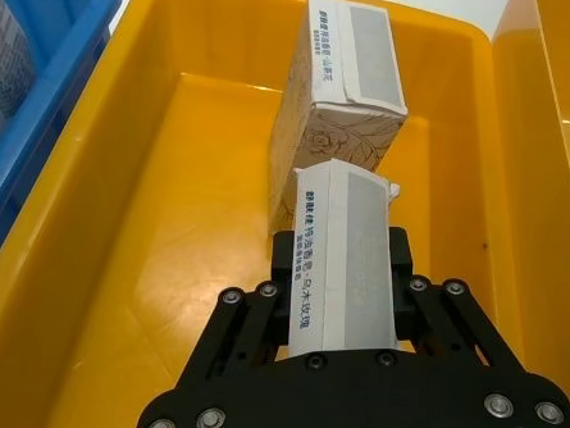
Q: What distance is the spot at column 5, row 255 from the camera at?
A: 0.168 metres
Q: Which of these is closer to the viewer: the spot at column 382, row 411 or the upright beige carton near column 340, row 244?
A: the spot at column 382, row 411
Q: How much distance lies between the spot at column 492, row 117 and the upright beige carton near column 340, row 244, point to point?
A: 0.122 metres
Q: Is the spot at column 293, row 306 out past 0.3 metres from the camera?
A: no
